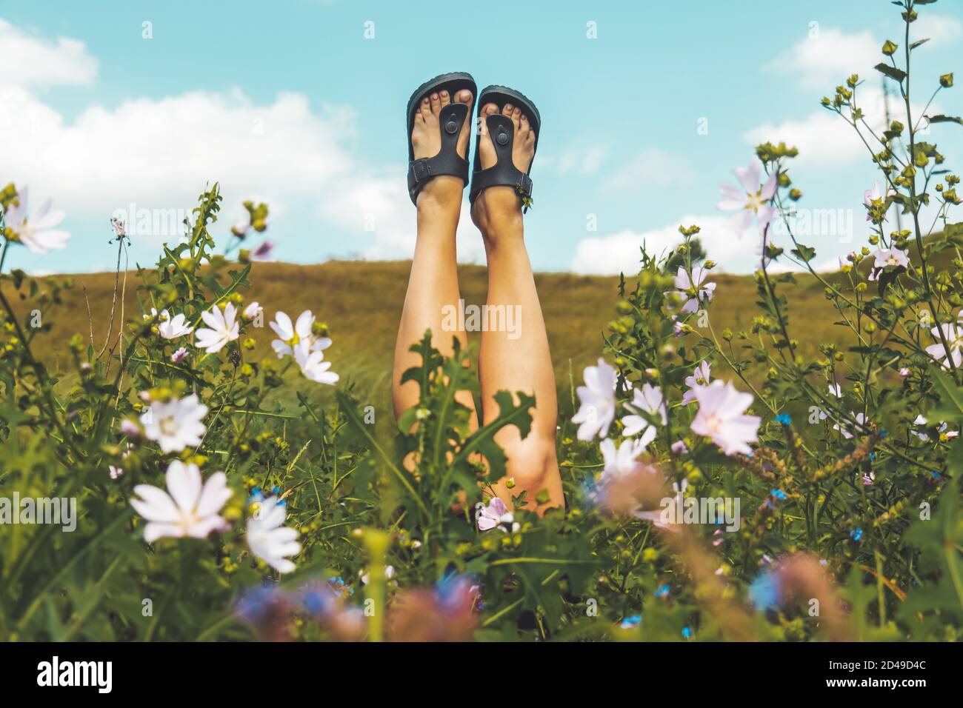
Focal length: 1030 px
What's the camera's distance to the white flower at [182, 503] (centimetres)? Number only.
69.5
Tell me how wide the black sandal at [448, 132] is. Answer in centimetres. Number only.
8.3
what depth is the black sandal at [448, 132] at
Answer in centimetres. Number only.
132.9
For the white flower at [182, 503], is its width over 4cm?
Yes
